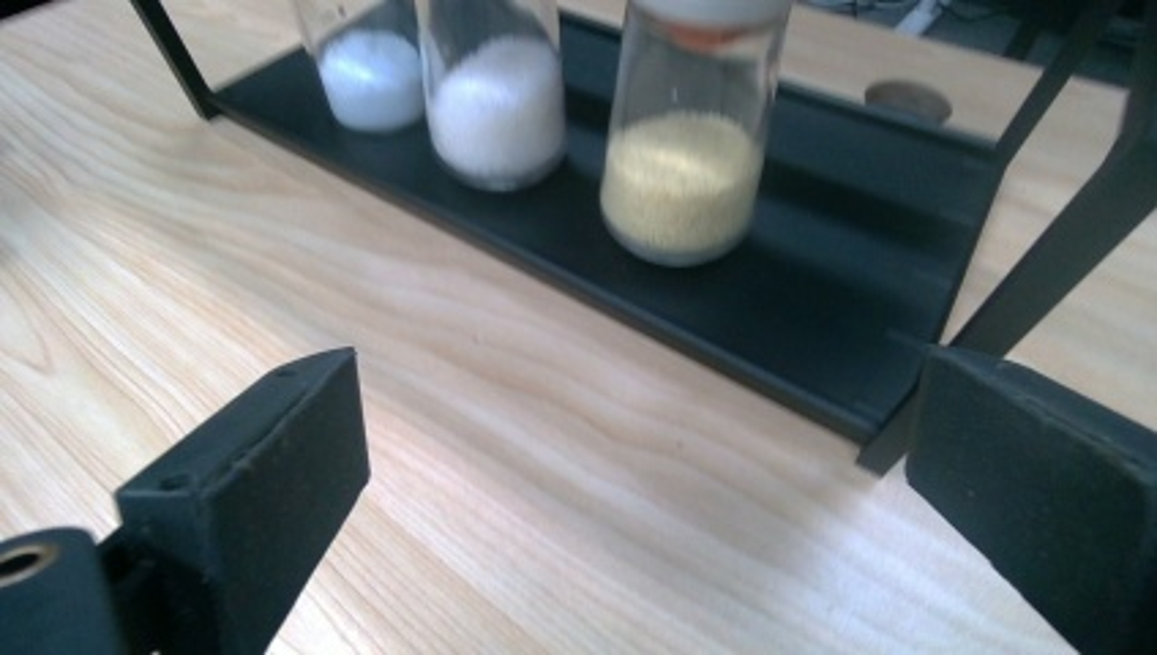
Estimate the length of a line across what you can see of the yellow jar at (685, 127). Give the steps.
Actual span ~ 5.7 cm
Edge pixels: (613, 117), (767, 139)
Apparent span = sqrt((767 - 613)**2 + (139 - 117)**2) = 156 px
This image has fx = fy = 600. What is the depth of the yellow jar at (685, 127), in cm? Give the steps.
Depth = focal length * actual span / apparent span = 600 * 5.7 / 156 = 21.9 cm
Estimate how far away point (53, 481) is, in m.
0.203
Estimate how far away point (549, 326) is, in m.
0.245
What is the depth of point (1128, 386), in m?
0.228
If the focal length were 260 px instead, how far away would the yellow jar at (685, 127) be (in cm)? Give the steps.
Depth = focal length * actual span / apparent span = 260 * 5.7 / 156 = 9.5 cm
